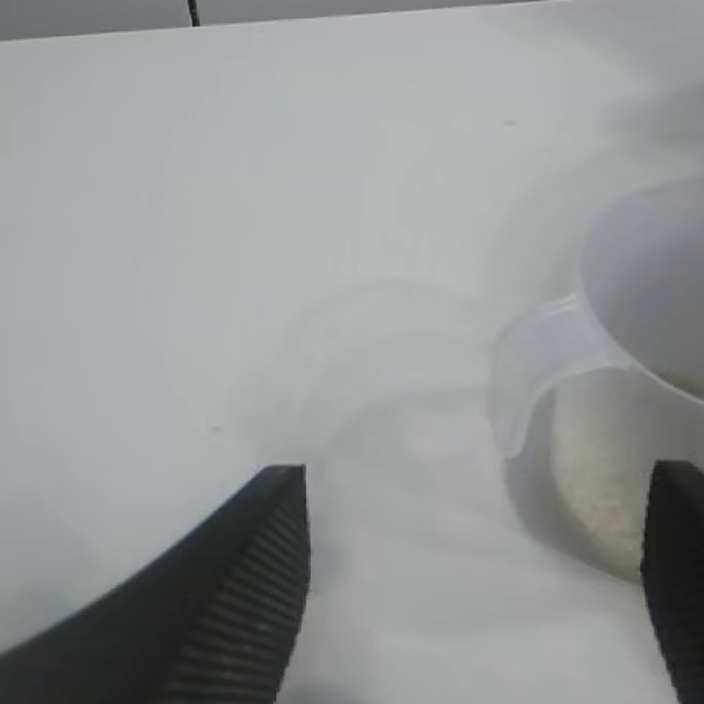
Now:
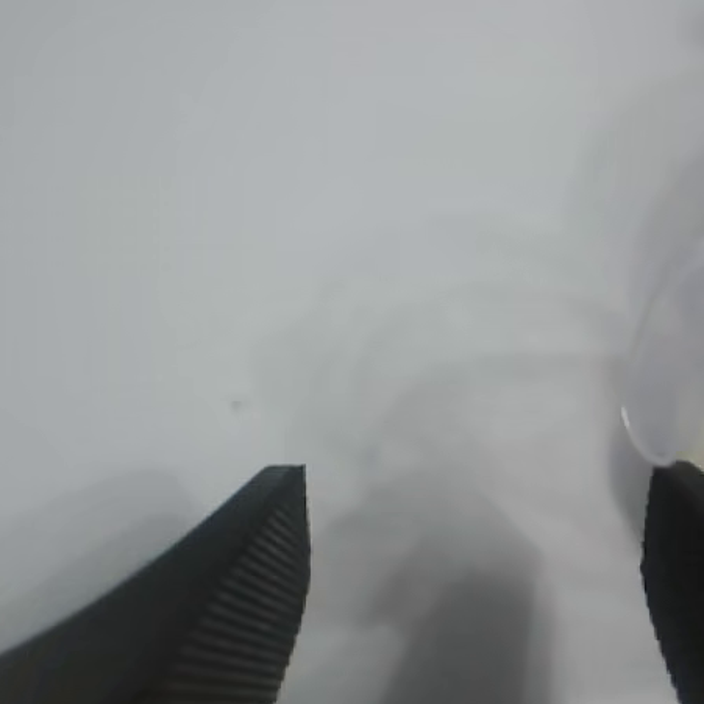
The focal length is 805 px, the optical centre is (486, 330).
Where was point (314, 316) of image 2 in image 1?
[278, 359]
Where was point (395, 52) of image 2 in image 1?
[350, 133]
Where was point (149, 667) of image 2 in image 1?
on the gripper
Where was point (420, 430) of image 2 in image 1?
[362, 448]
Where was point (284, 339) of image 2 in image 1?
[254, 378]
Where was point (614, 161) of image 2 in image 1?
[529, 225]
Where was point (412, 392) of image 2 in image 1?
[356, 418]
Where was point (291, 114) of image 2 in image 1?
[261, 190]
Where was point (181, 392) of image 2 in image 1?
[171, 422]
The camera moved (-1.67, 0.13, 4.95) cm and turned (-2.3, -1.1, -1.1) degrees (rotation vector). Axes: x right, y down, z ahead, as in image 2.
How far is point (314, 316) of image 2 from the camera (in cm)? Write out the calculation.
Match in image 1: (278, 359)
Lens distortion: small
With the camera's turn undone = (278, 359) rotated by (2.3, 1.1, 1.1) degrees = (294, 323)
Disparity in x = 294 - 314 = -20 px
Pixels from centre = 294 - 486 = -192 px
Depth = (focal length · move right - pixels from centre · move ahead) / disparity = (805 · (-1.67) - (-192) · 4.95) / (-20) = (-1344.35 - (-950.4)) / (-20) = -393.95 / (-20) = 19.7 cm
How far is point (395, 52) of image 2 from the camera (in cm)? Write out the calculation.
Match in image 1: (350, 133)
Lens distortion: small
With the camera's turn undone = (350, 133) rotated by (2.3, 1.1, 1.1) degrees = (369, 97)
Disparity in y = 97 - 52 = 45 px
Pixels from centre = 97 - 330 = -233 px
Depth = (focal length · move down - pixels from centre · move ahead) / disparity = (805 · 0.13 - (-233) · 4.95) / 45 = (104.65 - (-1153.35)) / 45 = 1258 / 45 = 28.0 cm
